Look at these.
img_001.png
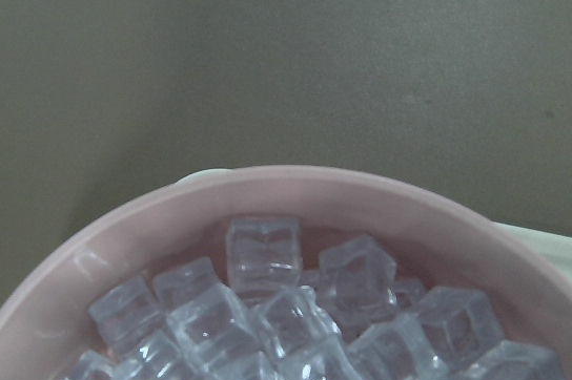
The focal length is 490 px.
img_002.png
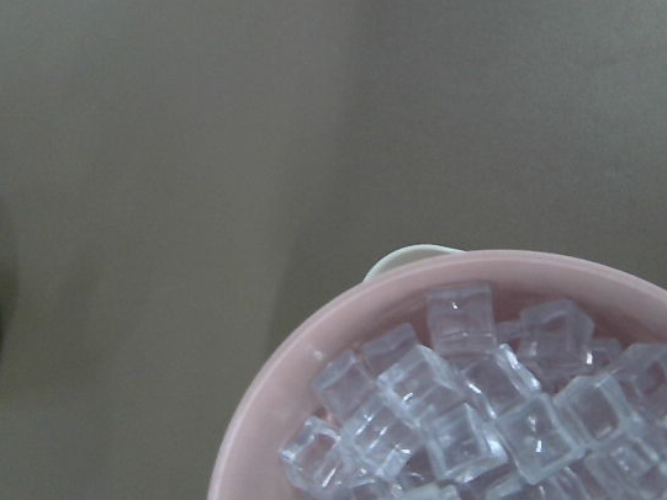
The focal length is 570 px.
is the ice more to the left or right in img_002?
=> right
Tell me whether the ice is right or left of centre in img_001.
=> left
